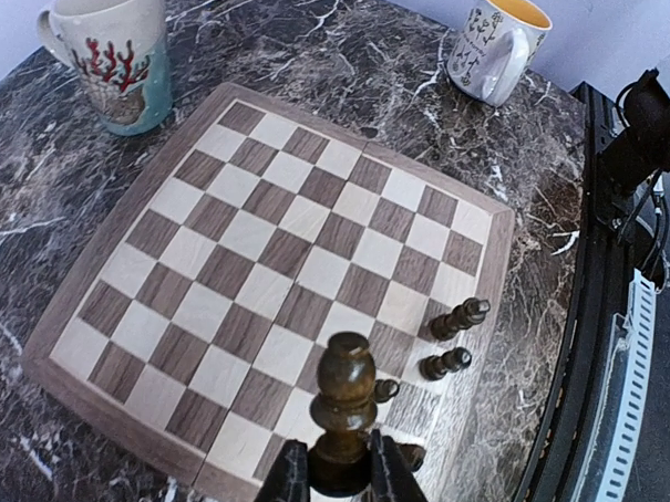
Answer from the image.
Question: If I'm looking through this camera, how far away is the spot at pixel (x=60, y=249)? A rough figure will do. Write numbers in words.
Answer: Two hundred fifty-three millimetres.

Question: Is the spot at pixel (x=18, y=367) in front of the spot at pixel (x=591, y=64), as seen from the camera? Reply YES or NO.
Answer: YES.

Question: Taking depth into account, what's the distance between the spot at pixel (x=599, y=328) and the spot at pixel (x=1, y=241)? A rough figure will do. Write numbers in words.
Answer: Five hundred fifty-two millimetres.

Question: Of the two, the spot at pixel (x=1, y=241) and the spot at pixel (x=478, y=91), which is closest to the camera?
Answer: The spot at pixel (x=1, y=241).

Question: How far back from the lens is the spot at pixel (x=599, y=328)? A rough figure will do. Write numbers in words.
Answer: Two hundred ninety-five millimetres.

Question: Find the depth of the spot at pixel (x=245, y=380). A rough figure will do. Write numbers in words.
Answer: Two hundred thirteen millimetres.

